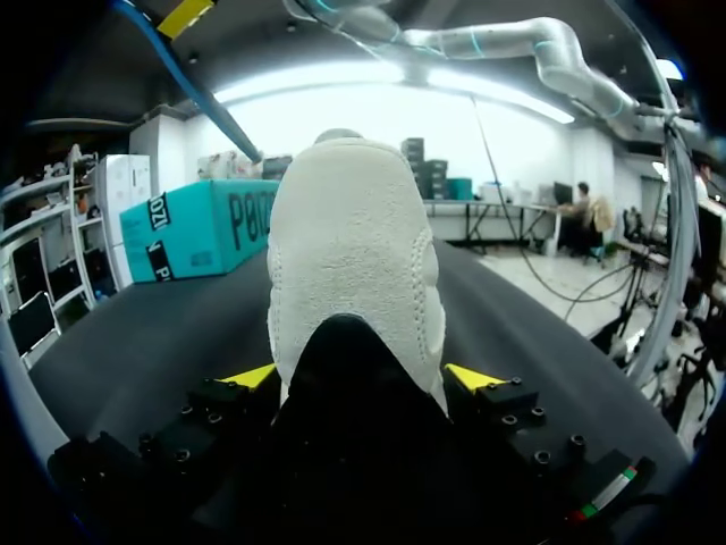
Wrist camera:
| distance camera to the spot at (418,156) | 246.4cm |
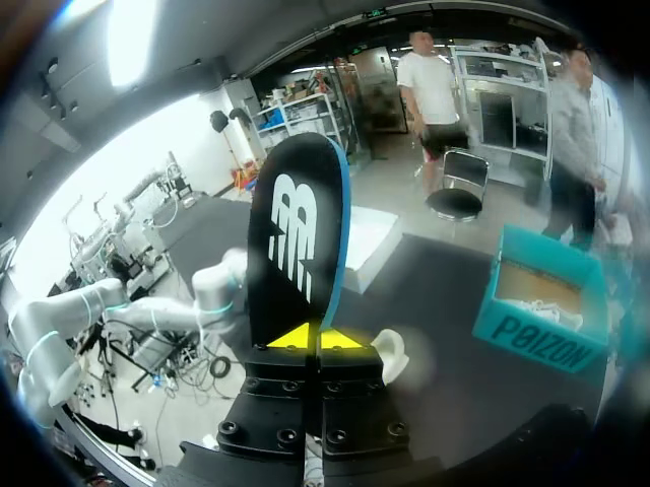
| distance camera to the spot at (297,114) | 343.1cm |
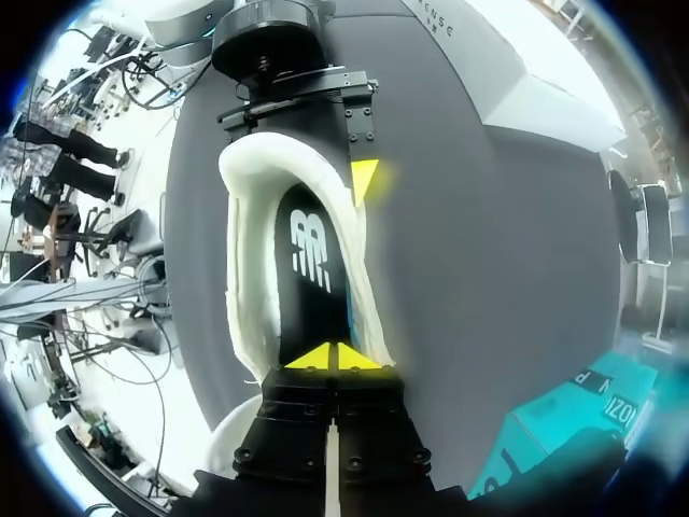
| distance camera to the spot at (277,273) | 16.9cm |
